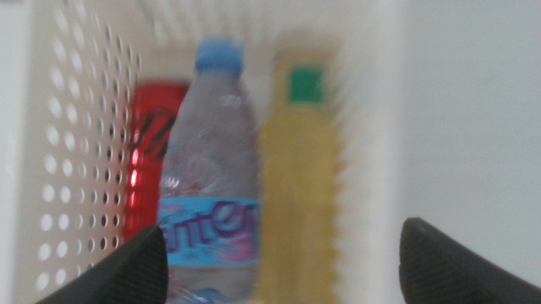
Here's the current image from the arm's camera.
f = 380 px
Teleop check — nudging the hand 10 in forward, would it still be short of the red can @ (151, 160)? Nope
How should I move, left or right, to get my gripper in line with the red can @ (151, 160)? Hmm, left.
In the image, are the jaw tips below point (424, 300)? Nope.
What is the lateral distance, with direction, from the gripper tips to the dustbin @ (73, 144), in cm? For the dustbin @ (73, 144): 11.7 cm to the left.
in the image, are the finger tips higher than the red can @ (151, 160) Nope.
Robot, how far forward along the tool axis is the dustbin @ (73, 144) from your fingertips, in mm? 108 mm along the approach axis.
